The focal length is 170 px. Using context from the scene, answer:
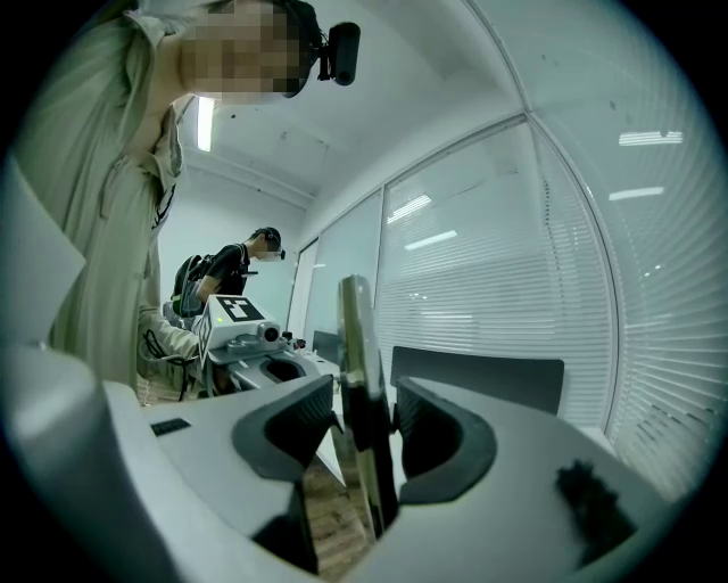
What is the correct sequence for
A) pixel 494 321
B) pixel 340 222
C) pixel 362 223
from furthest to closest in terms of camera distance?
pixel 340 222 > pixel 362 223 > pixel 494 321

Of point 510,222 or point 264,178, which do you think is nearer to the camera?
point 510,222

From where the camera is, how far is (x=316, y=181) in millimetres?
2665

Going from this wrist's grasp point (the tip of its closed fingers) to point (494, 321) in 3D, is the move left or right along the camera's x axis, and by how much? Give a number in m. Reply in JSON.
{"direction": "right", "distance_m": 0.548}

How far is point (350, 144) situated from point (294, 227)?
5.622 feet

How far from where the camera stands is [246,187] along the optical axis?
8.082ft

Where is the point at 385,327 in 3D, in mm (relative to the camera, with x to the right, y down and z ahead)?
(125, 240, 1068)

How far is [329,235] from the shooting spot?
2009 millimetres

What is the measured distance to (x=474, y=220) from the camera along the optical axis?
2.493 feet

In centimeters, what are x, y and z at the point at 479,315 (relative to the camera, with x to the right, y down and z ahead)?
(50.2, 11.6, 67.1)

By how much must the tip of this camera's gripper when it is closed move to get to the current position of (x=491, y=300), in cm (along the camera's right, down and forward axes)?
(55.3, -0.8, 53.6)

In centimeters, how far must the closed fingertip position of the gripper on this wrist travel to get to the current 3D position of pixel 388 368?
96.6

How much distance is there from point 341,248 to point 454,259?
1.150 m

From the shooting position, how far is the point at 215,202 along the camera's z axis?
7.117 ft

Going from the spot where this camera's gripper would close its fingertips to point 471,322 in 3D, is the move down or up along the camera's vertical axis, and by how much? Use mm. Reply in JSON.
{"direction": "down", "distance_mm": 96}

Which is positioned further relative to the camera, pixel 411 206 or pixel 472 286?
pixel 411 206

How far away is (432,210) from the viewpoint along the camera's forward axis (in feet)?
3.190

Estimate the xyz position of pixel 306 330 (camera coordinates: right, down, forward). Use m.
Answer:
(-0.684, 0.481, 1.916)

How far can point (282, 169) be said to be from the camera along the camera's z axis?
7.825 feet

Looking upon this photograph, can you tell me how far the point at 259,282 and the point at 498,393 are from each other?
2993 mm

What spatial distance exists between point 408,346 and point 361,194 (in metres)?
1.530

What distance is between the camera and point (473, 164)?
2.602 ft

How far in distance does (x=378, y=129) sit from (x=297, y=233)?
2.141 metres

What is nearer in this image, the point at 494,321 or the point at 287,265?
the point at 494,321

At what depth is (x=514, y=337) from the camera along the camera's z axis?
21.32 inches

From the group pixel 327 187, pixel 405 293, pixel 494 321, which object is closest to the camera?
pixel 494 321

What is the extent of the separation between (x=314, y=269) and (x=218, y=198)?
2.260 meters
